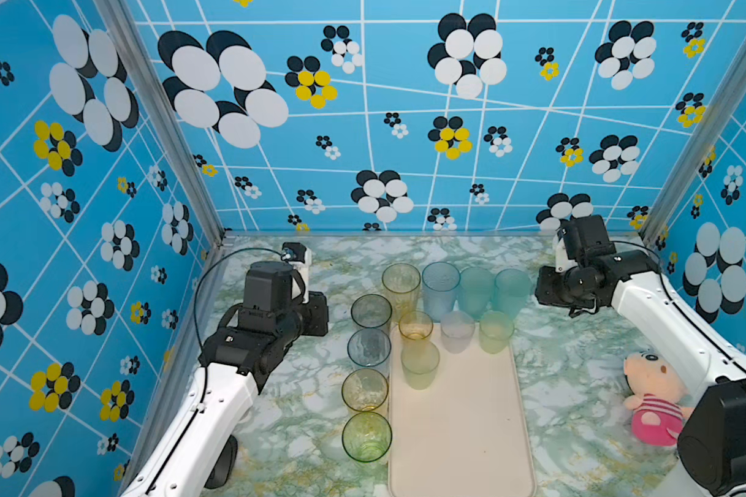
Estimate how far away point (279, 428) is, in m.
0.90
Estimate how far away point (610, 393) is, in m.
0.94
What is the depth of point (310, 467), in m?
0.85
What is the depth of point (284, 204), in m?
1.21
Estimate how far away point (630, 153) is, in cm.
107.0
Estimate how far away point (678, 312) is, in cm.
54.0
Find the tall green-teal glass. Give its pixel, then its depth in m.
(507, 296), 0.990 m
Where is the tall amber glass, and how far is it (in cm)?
(402, 292), 93.3 cm
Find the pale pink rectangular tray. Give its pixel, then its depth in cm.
(451, 447), 85.8 cm
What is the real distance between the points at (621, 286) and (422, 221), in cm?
71.3
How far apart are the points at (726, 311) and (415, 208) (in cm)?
75.8
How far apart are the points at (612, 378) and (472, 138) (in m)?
0.62
